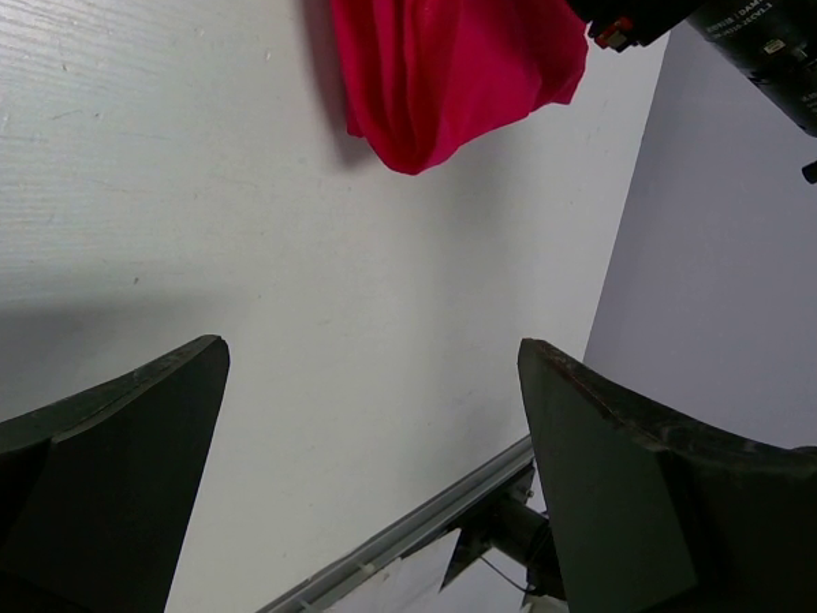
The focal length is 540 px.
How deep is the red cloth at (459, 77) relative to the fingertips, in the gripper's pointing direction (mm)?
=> Moving straight along its axis, the tool tip reaches the level of the red cloth at (459, 77) after 179mm.
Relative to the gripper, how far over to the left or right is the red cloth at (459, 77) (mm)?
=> Compared with the fingertips, the red cloth at (459, 77) sits off to the side by 40mm right.
